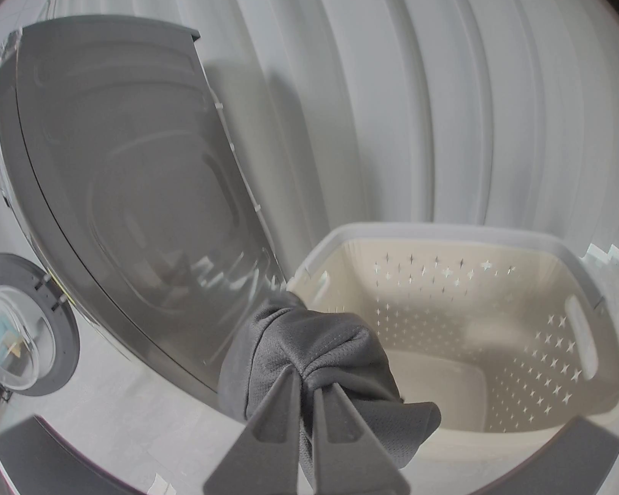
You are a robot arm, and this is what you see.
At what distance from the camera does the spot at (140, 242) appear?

The spot at (140, 242) sits 20.7 centimeters from the camera.

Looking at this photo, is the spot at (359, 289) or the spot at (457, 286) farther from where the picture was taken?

Measured from the camera, the farther of the spot at (359, 289) and the spot at (457, 286) is the spot at (359, 289).

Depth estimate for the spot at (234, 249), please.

The spot at (234, 249) appears at a camera distance of 39.1 centimeters.

